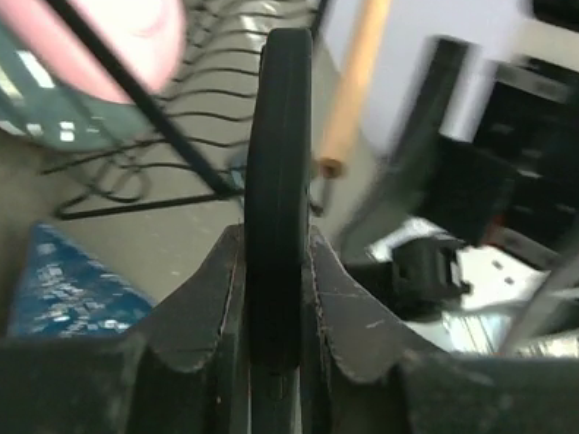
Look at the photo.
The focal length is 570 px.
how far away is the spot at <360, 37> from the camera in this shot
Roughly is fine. Approximately 39 centimetres.
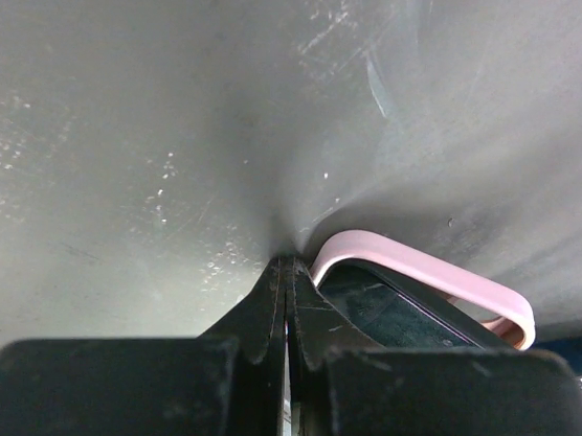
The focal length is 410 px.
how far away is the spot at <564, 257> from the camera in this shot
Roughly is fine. Approximately 19 centimetres.
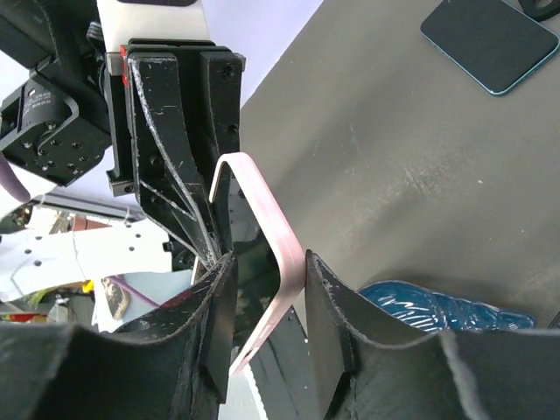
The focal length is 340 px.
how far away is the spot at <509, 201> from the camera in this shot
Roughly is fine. Approximately 33 centimetres.
